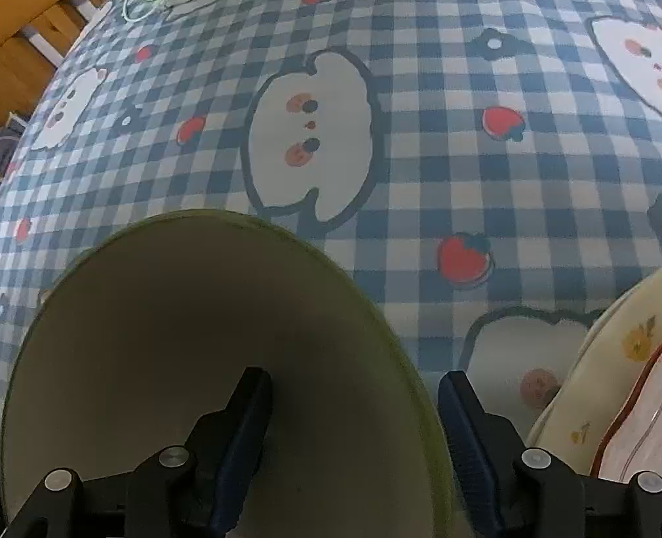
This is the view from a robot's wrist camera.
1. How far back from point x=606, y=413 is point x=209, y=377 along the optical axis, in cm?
3.2 cm
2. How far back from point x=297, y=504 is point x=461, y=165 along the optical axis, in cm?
7.3 cm
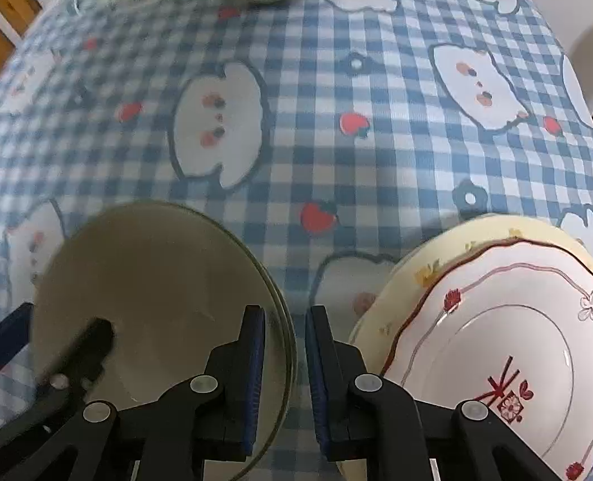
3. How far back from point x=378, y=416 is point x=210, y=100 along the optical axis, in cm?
18.8 cm
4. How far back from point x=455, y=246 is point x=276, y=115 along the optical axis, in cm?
7.6 cm
